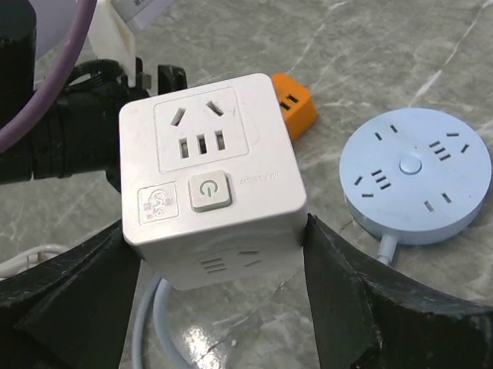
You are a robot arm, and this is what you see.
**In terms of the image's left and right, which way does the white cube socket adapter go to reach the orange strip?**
right

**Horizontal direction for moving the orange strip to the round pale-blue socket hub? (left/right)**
right

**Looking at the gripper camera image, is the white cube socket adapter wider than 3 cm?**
yes

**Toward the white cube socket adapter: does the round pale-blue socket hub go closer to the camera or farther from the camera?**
closer

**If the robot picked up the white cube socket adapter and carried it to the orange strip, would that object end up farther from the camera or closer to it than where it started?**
farther

